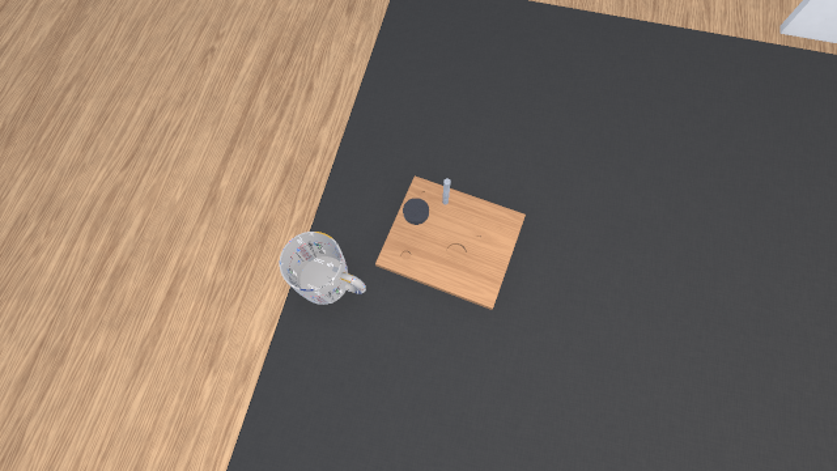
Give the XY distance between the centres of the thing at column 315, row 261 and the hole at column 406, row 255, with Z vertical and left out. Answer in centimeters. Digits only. 11.5
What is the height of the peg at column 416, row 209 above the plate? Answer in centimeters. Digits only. 1.0
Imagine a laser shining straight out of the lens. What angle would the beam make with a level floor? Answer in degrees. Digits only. 69
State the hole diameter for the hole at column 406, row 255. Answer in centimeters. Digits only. 1.4
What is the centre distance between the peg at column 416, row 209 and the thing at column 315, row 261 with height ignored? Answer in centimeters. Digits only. 15.6
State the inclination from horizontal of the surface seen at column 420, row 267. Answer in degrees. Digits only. 0
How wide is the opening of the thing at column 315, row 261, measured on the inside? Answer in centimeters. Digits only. 7.1
